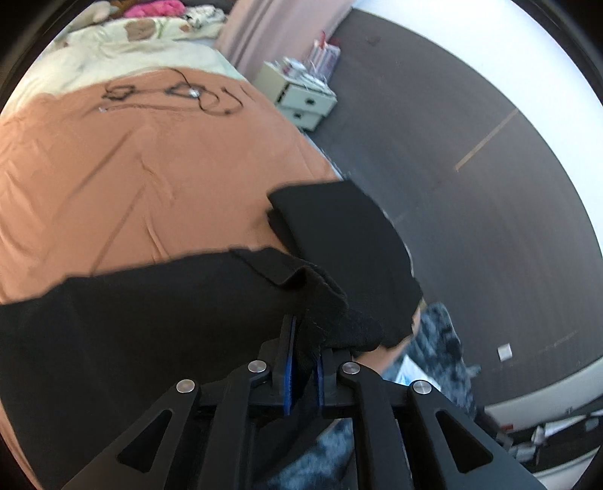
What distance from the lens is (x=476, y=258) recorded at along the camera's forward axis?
97.2 centimetres

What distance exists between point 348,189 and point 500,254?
98.7cm

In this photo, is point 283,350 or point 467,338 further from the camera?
point 467,338

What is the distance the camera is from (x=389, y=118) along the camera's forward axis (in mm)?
1098

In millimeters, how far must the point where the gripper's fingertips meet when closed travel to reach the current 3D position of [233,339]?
124

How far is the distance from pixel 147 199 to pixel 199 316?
23.7 centimetres

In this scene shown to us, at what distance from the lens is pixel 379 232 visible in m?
0.429

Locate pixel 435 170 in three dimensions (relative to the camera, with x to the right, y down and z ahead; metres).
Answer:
(0.693, -0.483, 1.025)

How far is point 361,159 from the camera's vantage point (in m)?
1.329

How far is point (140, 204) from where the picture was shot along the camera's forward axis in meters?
0.295

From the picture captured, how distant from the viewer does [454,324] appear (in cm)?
115.1

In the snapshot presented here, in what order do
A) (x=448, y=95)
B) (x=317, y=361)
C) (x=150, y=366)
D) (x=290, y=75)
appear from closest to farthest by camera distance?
1. (x=317, y=361)
2. (x=150, y=366)
3. (x=448, y=95)
4. (x=290, y=75)

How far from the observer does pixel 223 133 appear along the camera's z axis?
0.441 meters

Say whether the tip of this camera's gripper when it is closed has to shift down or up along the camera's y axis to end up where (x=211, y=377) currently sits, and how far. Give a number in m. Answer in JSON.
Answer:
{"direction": "down", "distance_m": 0.082}

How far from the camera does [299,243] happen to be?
326 mm

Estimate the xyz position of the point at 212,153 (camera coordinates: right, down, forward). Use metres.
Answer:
(-0.186, -0.219, 0.406)

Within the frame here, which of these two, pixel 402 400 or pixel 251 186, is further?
pixel 251 186

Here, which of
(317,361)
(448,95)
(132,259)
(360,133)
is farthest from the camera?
(360,133)

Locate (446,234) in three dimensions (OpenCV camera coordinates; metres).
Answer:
(0.765, -0.148, 1.081)

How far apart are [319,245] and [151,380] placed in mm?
280

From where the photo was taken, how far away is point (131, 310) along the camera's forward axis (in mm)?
187

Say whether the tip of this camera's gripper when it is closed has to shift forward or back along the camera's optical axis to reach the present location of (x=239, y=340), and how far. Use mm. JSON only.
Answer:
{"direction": "forward", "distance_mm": 92}

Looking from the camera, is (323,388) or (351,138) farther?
(351,138)

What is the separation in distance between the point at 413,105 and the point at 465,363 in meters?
1.589

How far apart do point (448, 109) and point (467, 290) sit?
0.982m

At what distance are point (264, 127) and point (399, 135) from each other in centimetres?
94.7

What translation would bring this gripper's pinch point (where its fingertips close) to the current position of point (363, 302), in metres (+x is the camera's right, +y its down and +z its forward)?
(0.086, 0.024, 0.200)
